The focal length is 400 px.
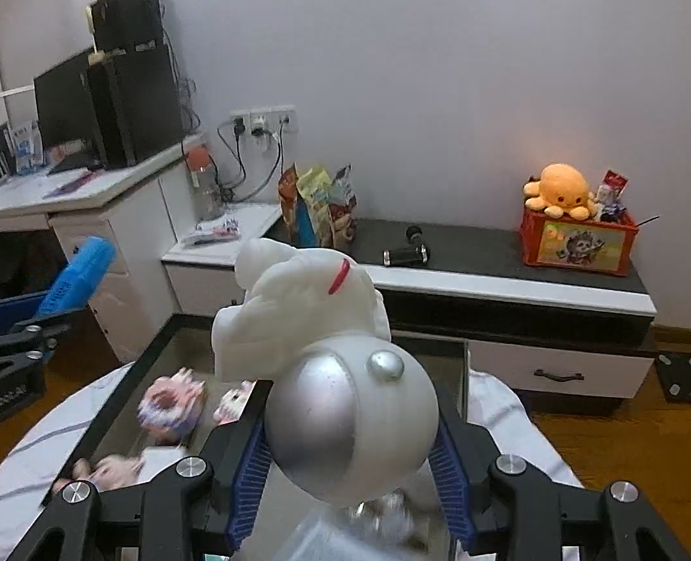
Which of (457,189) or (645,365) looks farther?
(457,189)

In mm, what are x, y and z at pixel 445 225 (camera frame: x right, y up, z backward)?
(324, 180, -1269)

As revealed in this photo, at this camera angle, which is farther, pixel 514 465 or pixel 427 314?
pixel 427 314

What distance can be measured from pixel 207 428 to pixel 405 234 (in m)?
0.999

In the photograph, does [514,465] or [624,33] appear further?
[624,33]

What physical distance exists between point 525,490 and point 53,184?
1629 mm

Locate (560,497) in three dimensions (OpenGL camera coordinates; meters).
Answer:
(0.045, -0.045, -0.065)

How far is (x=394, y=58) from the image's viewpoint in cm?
103.1

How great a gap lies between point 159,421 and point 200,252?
973 millimetres

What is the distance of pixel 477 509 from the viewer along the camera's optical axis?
6.6cm

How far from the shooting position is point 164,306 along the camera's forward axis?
1236 millimetres

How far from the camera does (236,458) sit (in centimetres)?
7.8

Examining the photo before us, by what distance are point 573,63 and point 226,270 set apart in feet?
3.880

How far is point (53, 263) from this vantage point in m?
2.065

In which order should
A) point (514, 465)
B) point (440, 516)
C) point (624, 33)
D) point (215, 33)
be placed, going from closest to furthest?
point (514, 465) → point (440, 516) → point (624, 33) → point (215, 33)

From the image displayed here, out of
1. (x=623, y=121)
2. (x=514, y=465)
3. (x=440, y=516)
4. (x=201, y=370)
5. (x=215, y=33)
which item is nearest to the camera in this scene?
(x=514, y=465)

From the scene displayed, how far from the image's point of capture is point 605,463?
0.879 meters

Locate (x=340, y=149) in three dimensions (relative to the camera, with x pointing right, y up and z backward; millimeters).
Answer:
(-17, 422, -1238)

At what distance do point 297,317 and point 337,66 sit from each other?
3.881 feet

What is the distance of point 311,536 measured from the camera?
0.672 feet

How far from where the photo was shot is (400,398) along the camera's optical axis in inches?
3.46

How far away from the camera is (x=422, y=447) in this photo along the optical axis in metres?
0.089

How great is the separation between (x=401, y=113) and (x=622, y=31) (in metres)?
0.747
